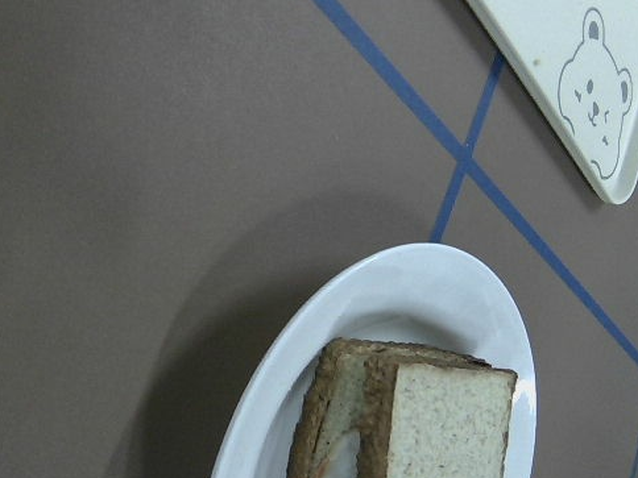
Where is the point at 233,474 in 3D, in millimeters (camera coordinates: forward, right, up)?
(213, -30, -83)

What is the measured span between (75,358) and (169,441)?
0.05 meters

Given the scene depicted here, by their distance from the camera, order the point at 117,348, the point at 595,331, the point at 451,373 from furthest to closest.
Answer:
the point at 595,331
the point at 451,373
the point at 117,348

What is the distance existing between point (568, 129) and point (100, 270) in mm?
326

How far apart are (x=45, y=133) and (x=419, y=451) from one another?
0.605 ft

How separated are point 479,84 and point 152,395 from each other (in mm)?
252

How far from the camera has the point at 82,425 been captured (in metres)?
0.20

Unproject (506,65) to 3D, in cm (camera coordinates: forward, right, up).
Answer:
(37.8, 11.3, 10.5)

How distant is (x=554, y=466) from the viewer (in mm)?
466

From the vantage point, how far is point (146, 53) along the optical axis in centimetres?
21.3

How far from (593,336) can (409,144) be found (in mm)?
280

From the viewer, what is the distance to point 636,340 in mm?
565

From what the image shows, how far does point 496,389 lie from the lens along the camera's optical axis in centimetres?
28.8

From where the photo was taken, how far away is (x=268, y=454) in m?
0.24

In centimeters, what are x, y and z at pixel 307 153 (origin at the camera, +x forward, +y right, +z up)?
(26.9, -0.5, 3.8)

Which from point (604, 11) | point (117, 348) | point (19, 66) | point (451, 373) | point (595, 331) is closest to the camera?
point (19, 66)

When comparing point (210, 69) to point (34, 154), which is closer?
point (34, 154)

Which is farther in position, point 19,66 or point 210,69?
point 210,69

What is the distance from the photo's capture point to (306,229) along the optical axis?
0.889 ft

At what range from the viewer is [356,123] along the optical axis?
289 millimetres

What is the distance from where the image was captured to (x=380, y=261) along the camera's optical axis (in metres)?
0.26

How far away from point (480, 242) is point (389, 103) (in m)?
0.11

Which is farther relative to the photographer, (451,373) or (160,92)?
(451,373)
